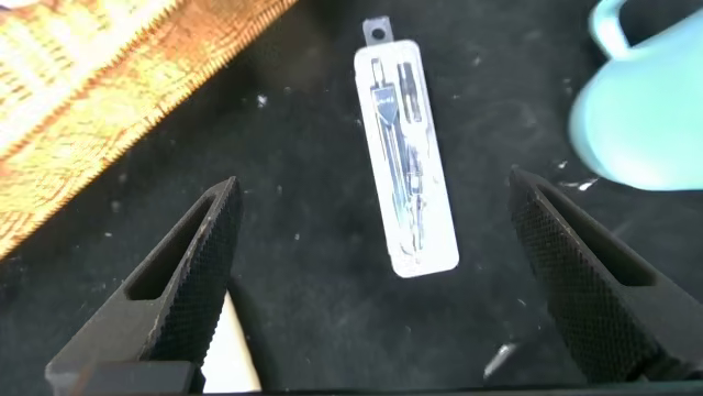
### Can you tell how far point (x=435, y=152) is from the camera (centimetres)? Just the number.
19.8

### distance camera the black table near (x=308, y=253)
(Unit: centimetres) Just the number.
20.1

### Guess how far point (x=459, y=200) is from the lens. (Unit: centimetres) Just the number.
20.3

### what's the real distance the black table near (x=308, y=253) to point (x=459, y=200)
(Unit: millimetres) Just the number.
92

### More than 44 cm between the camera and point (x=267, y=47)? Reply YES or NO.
NO

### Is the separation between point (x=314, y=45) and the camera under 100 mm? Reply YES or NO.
NO

